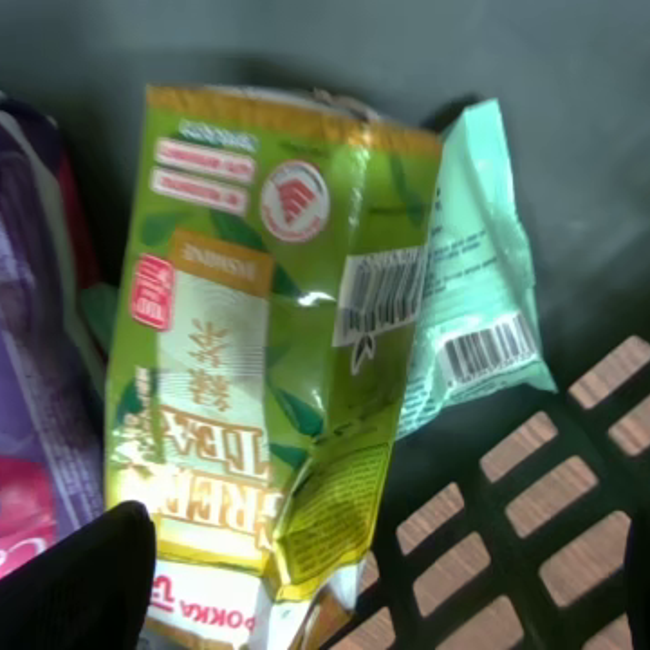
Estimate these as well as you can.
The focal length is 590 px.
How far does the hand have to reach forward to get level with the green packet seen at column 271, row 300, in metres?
0.038 metres.
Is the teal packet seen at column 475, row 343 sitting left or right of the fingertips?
Right.
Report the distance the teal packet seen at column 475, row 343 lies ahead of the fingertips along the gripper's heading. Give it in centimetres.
7.8 centimetres.
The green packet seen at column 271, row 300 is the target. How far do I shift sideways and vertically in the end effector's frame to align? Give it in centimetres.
Left: 2.1 centimetres / up: 2.5 centimetres.
